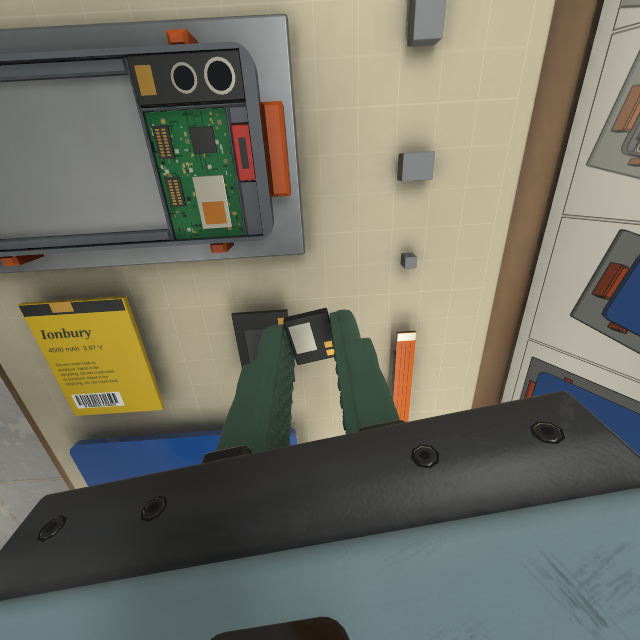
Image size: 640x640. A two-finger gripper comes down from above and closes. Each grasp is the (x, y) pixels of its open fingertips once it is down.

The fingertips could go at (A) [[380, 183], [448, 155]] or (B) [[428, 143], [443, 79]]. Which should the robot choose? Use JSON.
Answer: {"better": "A", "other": "misses"}

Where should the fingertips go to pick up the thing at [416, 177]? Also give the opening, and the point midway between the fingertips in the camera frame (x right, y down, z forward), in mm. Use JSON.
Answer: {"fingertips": [[376, 167], [449, 165]], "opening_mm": 39, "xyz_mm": [49, -81, 168]}

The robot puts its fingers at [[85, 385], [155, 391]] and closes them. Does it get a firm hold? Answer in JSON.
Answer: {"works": false, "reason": "too_narrow"}

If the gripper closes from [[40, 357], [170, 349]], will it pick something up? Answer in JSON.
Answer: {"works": true}

